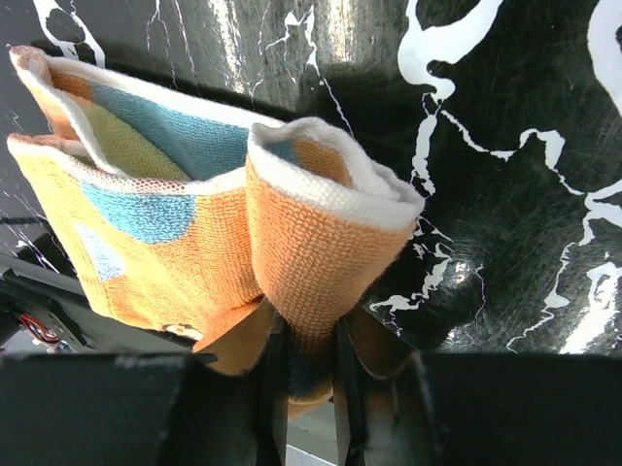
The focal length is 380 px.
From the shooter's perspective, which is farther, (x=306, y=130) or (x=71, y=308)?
(x=71, y=308)

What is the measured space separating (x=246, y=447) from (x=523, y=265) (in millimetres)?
103

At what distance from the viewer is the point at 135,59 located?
13.0cm

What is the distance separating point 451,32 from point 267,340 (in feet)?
0.27

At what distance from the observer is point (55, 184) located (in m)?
0.14

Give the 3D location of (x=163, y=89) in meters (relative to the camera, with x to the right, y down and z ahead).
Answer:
(-0.052, -0.051, 0.130)

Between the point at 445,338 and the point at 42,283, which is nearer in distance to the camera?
the point at 445,338

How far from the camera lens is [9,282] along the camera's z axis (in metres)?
0.36

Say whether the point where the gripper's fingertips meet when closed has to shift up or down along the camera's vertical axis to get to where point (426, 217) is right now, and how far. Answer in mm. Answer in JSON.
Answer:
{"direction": "up", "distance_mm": 26}

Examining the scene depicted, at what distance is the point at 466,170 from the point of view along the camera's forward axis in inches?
4.30

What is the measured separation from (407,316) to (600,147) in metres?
0.10

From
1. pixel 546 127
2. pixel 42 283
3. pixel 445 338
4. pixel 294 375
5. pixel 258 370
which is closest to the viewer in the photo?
pixel 258 370

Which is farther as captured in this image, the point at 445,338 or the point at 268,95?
the point at 445,338

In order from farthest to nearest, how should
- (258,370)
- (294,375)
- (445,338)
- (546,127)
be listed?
1. (445,338)
2. (294,375)
3. (546,127)
4. (258,370)

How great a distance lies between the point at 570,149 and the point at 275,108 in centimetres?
8.3

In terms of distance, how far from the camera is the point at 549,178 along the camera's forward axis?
0.332ft

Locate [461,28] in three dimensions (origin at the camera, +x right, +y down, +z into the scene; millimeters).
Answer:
(34, -48, 87)

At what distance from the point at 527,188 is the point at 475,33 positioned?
0.146 ft

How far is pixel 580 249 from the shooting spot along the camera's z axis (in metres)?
0.11

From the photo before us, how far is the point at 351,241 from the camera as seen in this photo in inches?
3.40

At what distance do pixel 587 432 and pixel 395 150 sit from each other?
0.09 metres

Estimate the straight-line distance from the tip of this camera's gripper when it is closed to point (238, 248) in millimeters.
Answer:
33

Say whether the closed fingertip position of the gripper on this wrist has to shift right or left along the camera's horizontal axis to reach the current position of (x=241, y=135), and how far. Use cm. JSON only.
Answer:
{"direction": "left", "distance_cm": 2.3}

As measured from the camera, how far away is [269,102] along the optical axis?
4.74 inches

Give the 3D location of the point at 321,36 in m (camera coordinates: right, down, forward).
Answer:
(0.002, -0.053, 0.101)

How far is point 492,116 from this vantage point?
0.318 feet

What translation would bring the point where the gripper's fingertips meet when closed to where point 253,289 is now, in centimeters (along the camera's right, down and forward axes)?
(-2.3, 0.2, 0.3)
